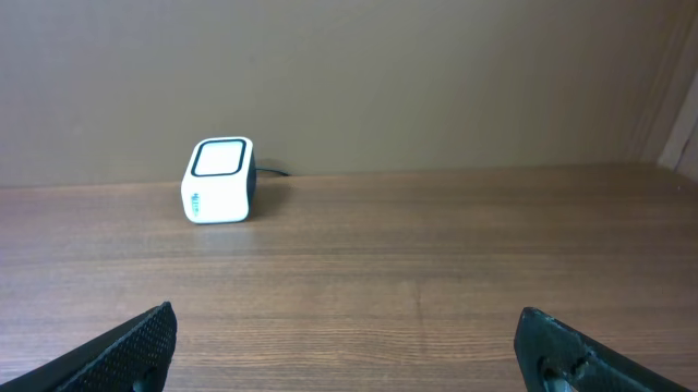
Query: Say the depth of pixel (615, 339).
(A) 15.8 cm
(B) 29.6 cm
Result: (B)
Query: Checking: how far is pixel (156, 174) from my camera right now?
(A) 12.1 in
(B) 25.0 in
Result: (B)
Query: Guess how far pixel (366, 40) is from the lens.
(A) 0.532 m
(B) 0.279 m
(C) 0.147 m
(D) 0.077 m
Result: (A)
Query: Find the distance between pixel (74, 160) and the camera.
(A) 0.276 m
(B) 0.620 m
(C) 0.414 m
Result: (B)
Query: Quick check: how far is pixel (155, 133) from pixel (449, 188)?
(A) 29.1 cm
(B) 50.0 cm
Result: (B)
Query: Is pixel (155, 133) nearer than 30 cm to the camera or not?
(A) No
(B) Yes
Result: (A)
